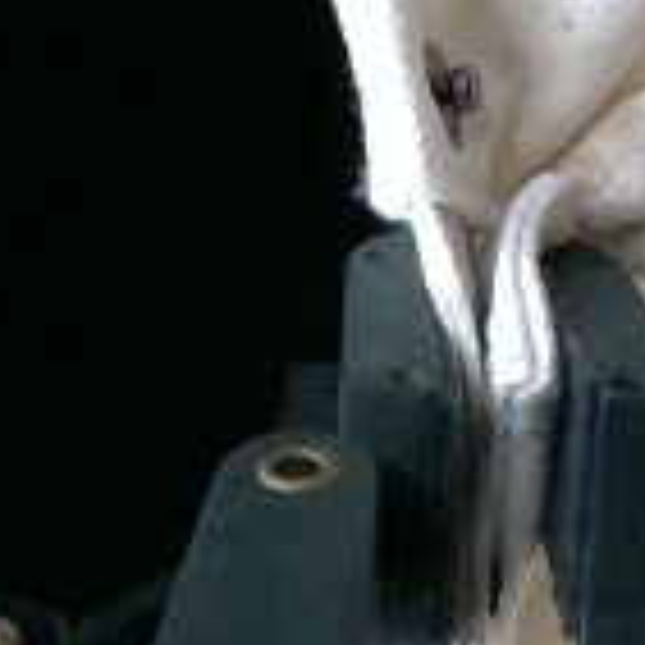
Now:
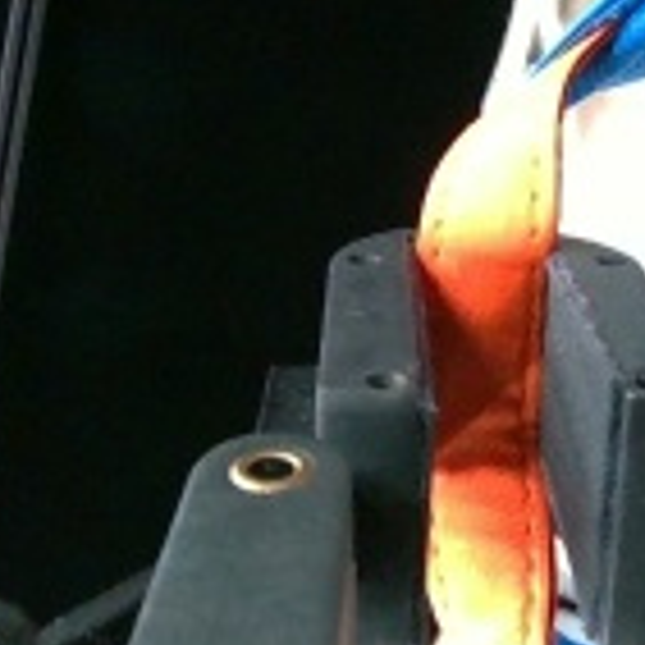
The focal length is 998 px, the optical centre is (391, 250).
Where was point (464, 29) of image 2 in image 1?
out of view
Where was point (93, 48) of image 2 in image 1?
out of view
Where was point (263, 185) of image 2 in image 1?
[6, 119]
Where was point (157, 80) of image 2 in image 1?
out of view
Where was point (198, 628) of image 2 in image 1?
on the gripper
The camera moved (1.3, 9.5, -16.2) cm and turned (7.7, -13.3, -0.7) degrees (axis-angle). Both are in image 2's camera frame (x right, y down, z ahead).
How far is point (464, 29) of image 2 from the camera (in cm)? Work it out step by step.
Match in image 1: out of view, so can't triangulate
Estimated depth ≈ 148.6 cm
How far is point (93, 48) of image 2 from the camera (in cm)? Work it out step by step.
Match in image 1: out of view, so can't triangulate
Estimated depth ≈ 129.9 cm
